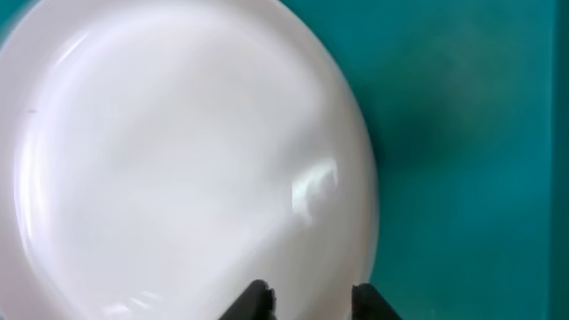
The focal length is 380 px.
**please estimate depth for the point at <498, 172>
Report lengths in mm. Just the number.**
137

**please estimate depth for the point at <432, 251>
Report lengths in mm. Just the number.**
147

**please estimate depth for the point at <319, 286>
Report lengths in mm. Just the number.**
150

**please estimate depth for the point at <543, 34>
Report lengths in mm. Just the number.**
129

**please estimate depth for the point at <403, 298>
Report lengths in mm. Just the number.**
152

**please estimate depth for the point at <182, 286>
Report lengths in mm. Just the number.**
169

